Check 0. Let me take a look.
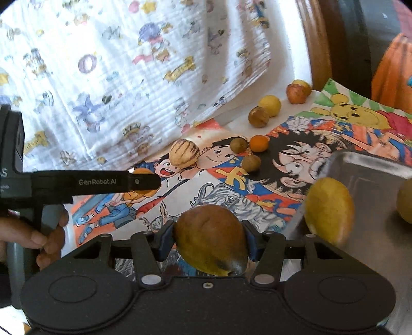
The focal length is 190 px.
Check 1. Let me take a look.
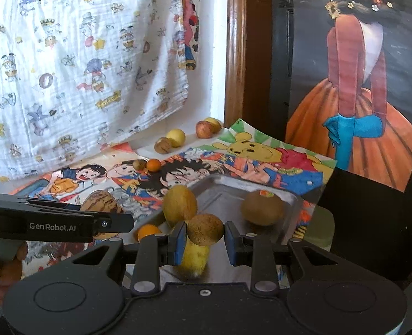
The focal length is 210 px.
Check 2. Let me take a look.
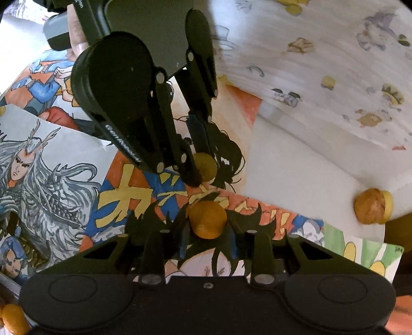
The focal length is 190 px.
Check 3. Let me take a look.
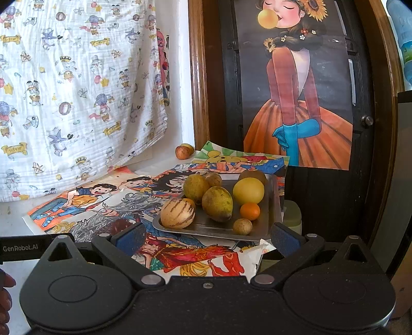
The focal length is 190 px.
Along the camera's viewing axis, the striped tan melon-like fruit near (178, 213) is 10.9in out.
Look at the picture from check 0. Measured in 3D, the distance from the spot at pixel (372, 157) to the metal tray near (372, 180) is 1.8in.
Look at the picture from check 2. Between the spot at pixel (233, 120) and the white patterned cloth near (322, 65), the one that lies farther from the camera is the spot at pixel (233, 120).
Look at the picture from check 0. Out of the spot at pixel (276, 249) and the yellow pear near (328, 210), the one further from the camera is the yellow pear near (328, 210).
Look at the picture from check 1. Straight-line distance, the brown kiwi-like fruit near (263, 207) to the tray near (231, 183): 5.5in.
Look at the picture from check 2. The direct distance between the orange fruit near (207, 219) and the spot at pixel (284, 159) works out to 6.0in.
